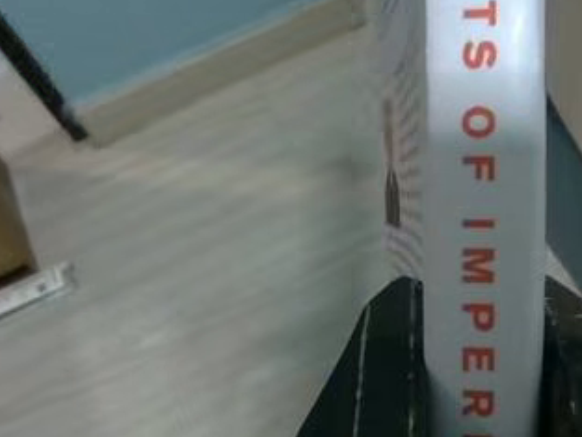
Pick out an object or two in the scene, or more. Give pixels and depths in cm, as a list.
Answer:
- wood-look floor [151, 426]: 83.5 cm
- white paperback book [482, 149]: 7.0 cm

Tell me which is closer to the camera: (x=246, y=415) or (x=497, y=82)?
(x=497, y=82)

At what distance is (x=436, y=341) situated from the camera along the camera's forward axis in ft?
0.24

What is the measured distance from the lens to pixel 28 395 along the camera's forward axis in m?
0.88

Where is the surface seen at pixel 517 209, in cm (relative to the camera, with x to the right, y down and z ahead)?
(2.1, -0.1, 6.9)

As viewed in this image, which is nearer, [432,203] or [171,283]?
[432,203]

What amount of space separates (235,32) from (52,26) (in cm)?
21.0

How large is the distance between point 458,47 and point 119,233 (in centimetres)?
91.0

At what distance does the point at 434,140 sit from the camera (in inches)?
2.81

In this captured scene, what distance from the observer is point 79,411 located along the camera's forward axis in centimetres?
86.0

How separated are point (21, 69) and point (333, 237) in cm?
40.2

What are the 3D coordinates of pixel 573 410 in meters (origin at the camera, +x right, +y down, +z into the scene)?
(0.026, 0.018, 0.067)

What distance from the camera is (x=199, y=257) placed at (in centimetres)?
91.3

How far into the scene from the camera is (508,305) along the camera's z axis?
7.0 centimetres

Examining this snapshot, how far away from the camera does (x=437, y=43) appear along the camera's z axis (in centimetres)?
7.2

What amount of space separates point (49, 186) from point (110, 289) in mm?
176

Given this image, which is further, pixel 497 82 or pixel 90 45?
pixel 90 45

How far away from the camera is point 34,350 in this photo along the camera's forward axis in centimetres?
90.4
